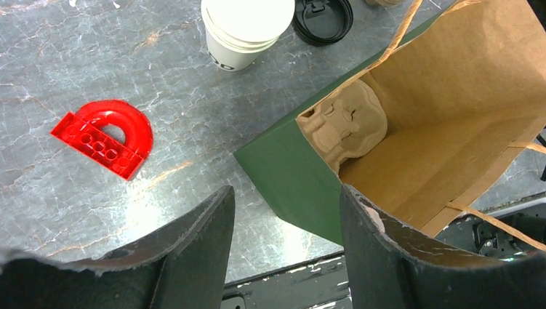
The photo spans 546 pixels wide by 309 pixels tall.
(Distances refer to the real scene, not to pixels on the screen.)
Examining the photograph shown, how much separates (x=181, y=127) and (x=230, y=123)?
0.064m

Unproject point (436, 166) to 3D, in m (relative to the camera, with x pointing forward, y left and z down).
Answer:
(0.256, -0.137, 0.010)

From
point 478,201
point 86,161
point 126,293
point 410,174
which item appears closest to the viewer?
point 126,293

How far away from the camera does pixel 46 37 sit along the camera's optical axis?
384mm

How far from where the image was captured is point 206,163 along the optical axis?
422mm

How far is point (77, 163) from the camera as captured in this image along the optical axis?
384 millimetres

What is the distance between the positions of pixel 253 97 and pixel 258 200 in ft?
0.470

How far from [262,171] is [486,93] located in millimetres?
227

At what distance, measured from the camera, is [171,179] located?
0.410 m

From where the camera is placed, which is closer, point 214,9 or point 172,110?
point 214,9

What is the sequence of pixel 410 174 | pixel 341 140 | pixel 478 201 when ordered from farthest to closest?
pixel 478 201
pixel 341 140
pixel 410 174

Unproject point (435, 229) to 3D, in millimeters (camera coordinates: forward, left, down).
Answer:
(190, -102, 47)

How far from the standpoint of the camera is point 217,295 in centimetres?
11.3

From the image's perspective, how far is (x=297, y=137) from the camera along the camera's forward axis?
19.8cm

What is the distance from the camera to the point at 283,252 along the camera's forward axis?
17.39 inches

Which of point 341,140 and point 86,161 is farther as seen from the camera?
point 341,140

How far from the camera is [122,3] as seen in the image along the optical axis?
1.336 feet

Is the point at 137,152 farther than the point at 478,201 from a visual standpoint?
No

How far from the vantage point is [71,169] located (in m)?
0.382

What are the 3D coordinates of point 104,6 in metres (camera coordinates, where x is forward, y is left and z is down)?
(0.401, 0.211, -0.186)

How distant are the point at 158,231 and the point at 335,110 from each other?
1.232 feet

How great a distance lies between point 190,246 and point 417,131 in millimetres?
346

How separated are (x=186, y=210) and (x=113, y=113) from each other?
0.488 ft
